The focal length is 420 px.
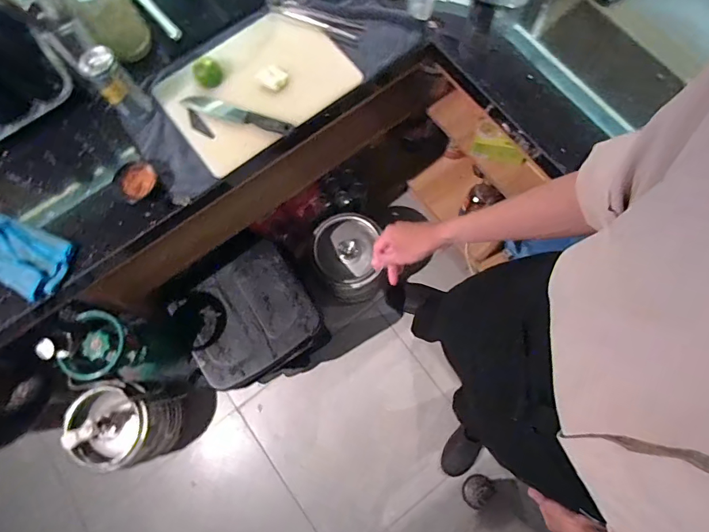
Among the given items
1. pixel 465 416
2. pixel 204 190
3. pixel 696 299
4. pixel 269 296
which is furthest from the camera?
pixel 465 416

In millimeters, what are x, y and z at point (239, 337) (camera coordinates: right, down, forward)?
(-283, 175, 1039)

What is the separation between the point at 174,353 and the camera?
1.015 metres

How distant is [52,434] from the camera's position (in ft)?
4.032

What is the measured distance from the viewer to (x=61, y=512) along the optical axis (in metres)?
1.233

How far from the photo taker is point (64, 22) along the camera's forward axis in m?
0.686

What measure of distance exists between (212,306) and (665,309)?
96.7cm

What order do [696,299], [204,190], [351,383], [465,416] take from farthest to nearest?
[351,383], [465,416], [204,190], [696,299]

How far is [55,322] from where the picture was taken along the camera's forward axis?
86.9cm

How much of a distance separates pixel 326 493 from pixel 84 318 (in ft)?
2.969

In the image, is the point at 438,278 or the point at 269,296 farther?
the point at 438,278

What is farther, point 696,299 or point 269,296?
point 269,296

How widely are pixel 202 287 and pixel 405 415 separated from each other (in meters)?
0.761

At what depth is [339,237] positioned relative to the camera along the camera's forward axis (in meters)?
1.268

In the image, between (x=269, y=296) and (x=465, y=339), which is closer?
(x=269, y=296)

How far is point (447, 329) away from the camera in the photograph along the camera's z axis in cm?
131.0

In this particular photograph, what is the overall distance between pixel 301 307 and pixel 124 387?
526 millimetres

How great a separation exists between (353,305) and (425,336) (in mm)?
277

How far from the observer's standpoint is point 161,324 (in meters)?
1.007

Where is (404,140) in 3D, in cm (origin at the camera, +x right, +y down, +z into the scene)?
(17.5, -43.6, 146.3)

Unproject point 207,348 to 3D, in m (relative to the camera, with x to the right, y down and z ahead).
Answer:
(-0.360, 0.202, 1.032)

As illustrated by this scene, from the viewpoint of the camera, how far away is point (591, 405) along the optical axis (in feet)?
1.076

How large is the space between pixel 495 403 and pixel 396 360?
332 millimetres
